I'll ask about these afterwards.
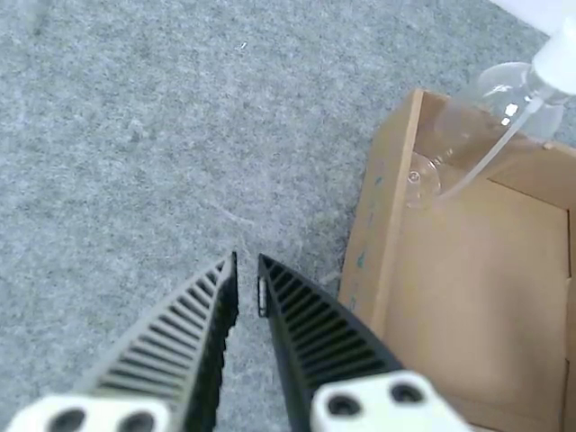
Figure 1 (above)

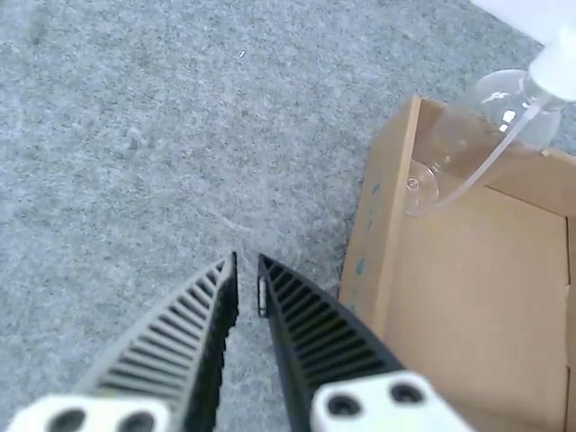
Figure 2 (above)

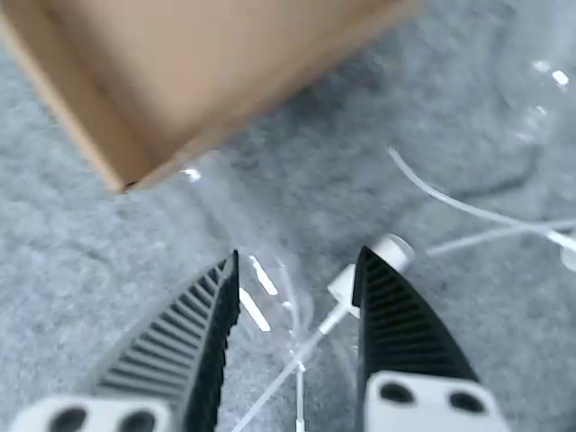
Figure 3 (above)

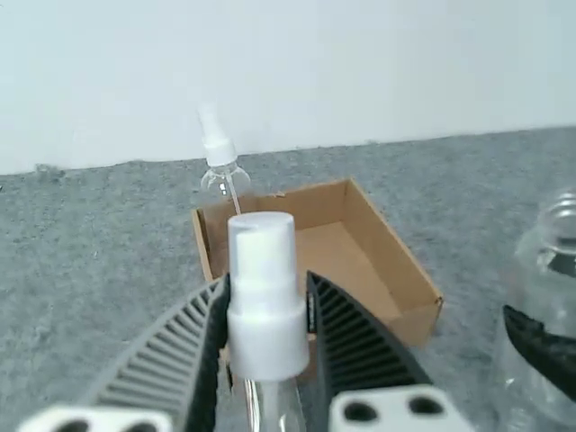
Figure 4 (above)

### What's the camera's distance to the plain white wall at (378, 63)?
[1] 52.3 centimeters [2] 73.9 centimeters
1

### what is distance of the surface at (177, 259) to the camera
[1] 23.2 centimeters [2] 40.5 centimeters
2

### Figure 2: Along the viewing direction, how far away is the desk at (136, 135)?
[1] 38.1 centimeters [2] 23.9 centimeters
2

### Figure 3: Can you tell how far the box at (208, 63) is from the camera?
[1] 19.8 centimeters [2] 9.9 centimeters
1

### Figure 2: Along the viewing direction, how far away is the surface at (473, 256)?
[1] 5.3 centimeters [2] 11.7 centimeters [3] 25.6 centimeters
3

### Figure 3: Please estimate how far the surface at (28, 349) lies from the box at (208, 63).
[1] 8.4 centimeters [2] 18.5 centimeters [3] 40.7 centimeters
2

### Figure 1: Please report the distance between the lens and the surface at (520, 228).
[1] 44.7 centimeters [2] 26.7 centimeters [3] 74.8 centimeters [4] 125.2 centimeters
2

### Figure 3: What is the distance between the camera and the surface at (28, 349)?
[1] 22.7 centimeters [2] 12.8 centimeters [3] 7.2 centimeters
1

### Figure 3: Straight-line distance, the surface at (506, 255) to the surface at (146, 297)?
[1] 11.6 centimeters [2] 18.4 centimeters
2

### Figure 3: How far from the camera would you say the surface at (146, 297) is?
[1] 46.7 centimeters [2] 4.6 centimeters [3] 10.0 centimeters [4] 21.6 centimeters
4

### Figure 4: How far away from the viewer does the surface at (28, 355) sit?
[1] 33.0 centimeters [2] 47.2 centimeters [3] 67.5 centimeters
1

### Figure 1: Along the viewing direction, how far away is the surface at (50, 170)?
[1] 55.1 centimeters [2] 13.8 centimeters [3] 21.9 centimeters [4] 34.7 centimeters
3

